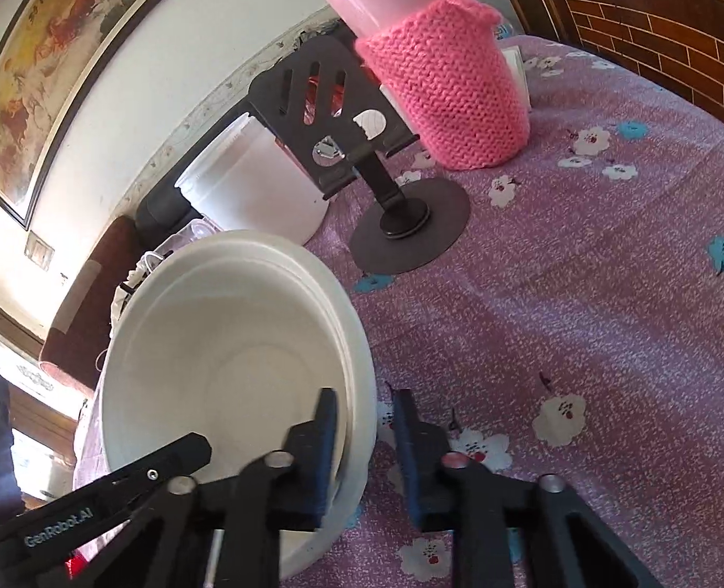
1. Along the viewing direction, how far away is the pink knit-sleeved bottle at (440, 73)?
about 133 mm
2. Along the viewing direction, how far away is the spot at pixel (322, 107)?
about 147 mm
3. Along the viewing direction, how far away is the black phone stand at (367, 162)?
about 164 mm
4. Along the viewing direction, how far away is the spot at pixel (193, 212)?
about 1320 mm
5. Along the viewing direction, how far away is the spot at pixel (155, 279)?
about 141 mm
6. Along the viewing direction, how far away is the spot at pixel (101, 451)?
about 305 mm
